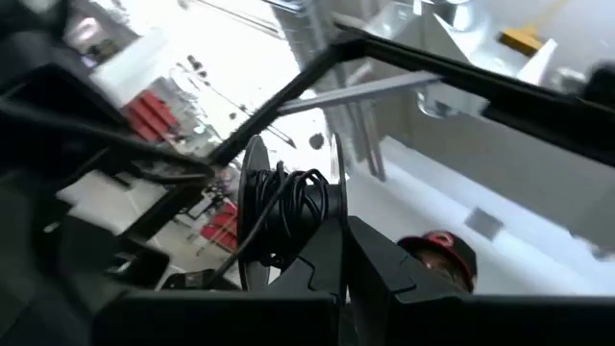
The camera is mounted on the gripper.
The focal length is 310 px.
Question: Going by depth from the camera, is point [107, 278] the nearer one relative to point [342, 112]?
Answer: yep

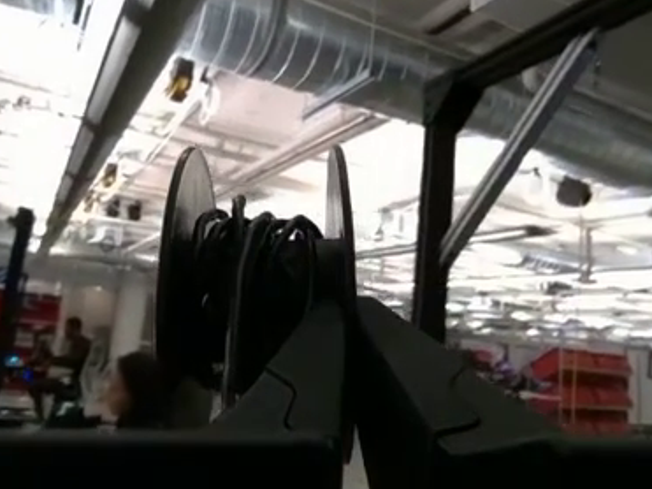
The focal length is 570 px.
Question: Going by depth from the camera, is point [433, 152] the nearer one relative to point [573, 167]?
Answer: yep

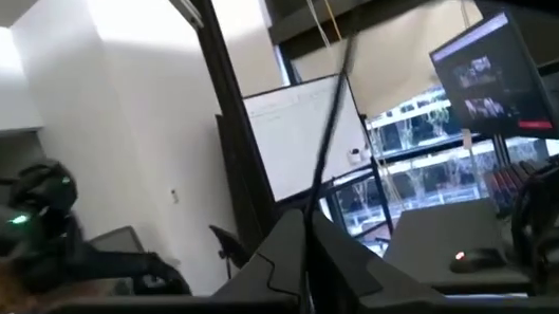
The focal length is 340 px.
Question: Going by depth from the camera, is point [221, 65] the nearer one relative to point [90, 115]?
Answer: yep

